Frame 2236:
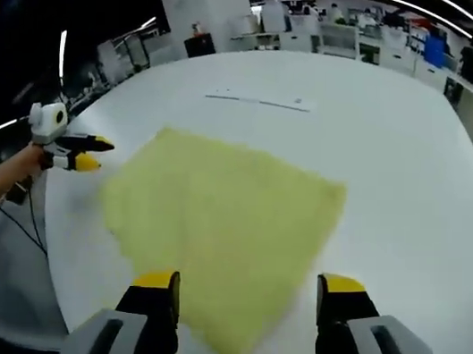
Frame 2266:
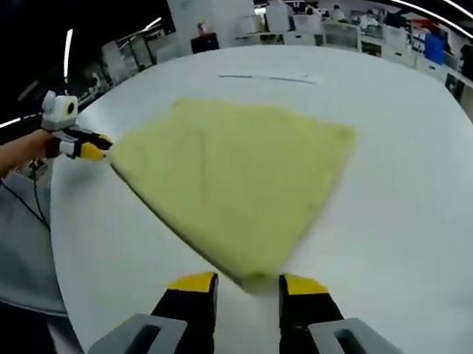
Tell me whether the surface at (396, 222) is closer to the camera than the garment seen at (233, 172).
Yes
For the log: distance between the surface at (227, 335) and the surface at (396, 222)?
~16.1 cm
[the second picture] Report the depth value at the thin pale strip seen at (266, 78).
~40.9 cm
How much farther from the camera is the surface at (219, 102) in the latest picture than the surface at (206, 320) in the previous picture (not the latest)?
20.5 cm
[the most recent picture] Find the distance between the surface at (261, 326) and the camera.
~9.4 cm
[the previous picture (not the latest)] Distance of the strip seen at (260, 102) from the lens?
~39.2 cm
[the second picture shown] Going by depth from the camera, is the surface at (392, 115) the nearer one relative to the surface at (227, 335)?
No
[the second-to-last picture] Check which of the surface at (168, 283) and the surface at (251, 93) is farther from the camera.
The surface at (251, 93)
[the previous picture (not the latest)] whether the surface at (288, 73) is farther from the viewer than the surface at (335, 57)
No
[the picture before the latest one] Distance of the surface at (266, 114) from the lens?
~34.8 cm
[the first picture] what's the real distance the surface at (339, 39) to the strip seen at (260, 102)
~190.4 cm
